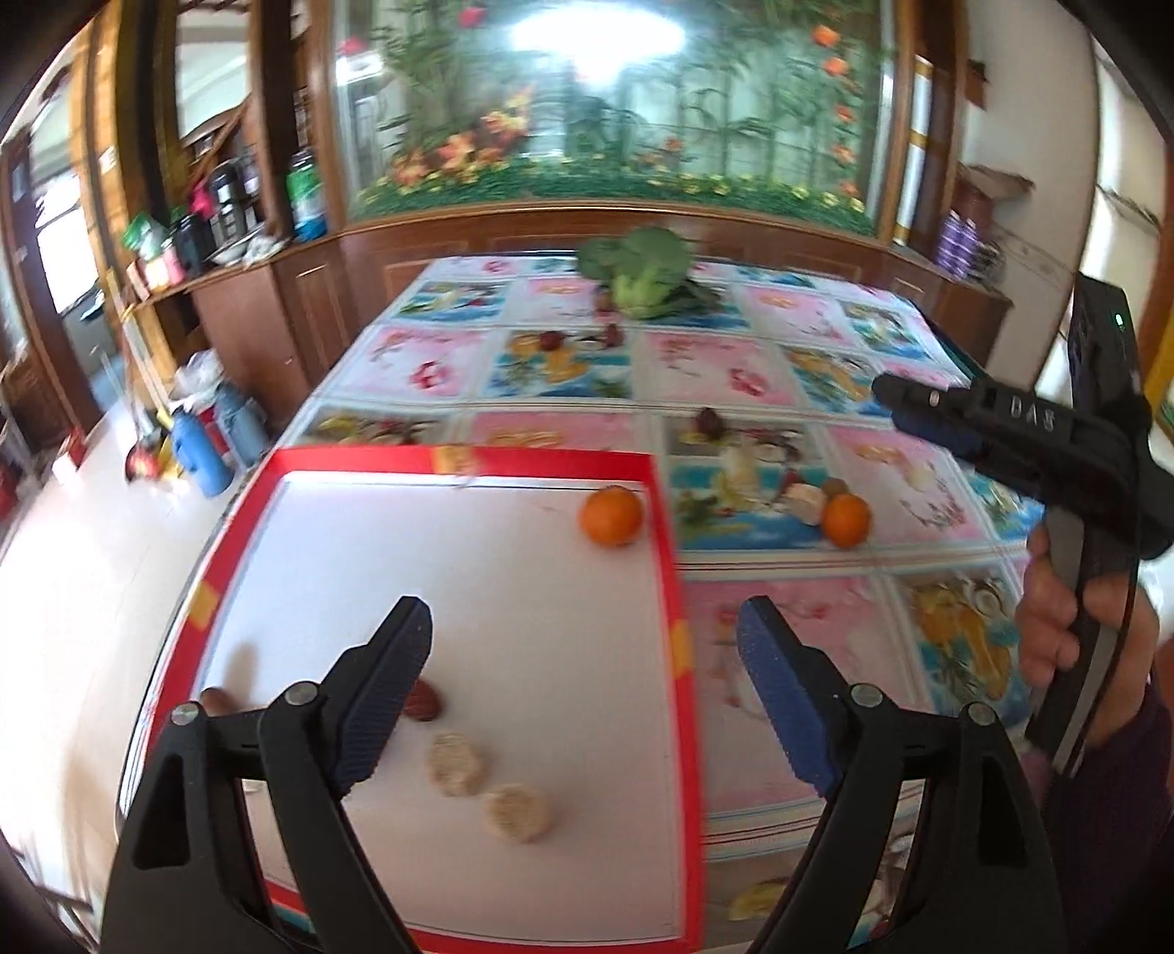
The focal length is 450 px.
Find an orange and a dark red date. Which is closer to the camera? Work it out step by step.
Orange: at (611, 516), depth ≈ 23.8 cm
Dark red date: at (423, 701), depth ≈ 17.0 cm
Depths: 17.0 < 23.8
Closer: dark red date
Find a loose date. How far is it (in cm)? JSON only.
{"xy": [709, 421], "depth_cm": 31.8}
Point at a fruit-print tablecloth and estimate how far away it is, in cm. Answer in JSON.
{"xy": [734, 368], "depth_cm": 40.2}
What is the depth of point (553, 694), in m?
0.191
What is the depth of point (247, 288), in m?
1.037
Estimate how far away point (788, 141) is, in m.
0.992
